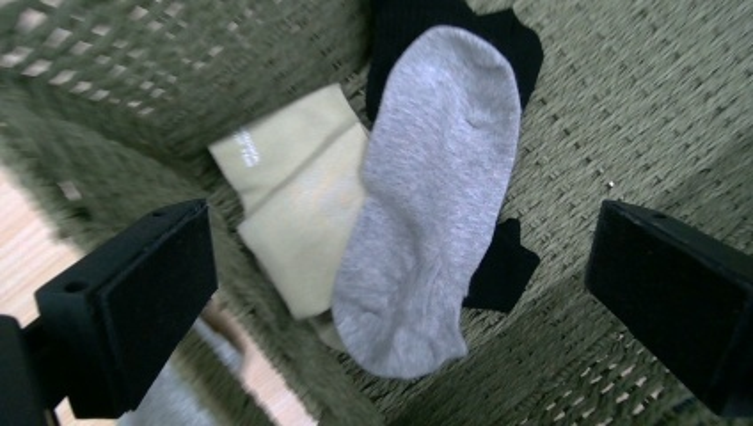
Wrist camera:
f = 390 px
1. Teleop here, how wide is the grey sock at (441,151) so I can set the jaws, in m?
0.063 meters
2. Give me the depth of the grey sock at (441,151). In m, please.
Estimated at 0.180 meters.
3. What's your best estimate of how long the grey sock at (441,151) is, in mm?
Best guess, 155 millimeters.
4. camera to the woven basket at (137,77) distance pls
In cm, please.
Looks like 17.1 centimeters.
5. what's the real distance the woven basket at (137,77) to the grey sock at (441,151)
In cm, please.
The distance is about 14.1 centimeters.
